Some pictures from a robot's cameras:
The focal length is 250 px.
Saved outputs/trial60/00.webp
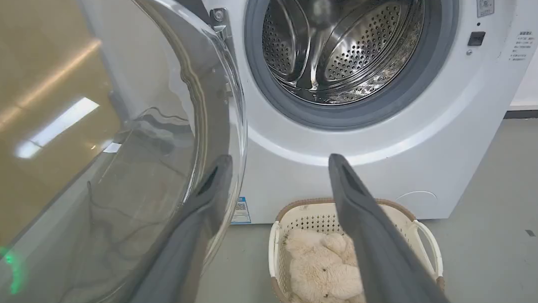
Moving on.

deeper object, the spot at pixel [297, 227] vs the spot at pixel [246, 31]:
The spot at pixel [297, 227]
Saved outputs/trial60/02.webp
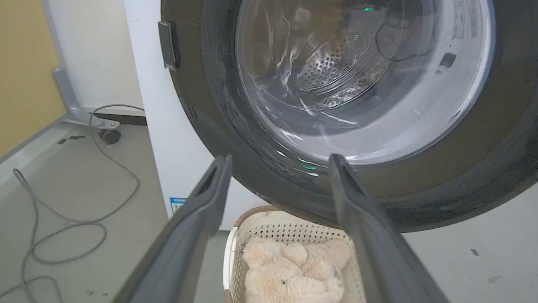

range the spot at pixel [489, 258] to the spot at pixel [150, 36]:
948 millimeters
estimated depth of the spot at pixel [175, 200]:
556 millimeters
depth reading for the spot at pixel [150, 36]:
356 millimeters
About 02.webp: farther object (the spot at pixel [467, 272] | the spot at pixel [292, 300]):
The spot at pixel [467, 272]
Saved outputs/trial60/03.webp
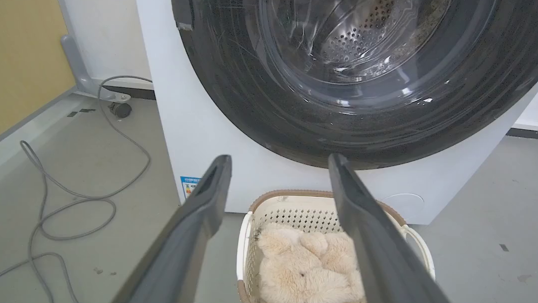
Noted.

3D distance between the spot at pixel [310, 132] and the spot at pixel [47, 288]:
569 millimeters
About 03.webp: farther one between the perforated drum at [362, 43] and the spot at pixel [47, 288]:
The spot at pixel [47, 288]
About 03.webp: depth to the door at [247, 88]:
346 millimeters
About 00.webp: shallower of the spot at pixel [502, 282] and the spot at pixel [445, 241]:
The spot at pixel [502, 282]
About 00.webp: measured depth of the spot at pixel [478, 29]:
350 millimeters
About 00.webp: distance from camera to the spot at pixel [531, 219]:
596 millimeters
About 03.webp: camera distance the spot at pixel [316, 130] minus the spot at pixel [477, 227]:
-239 millimeters
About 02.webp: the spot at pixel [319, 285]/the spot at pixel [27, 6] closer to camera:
The spot at pixel [319, 285]
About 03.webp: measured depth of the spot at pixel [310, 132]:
387 millimeters
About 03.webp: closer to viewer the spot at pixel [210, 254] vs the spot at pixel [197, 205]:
The spot at pixel [197, 205]
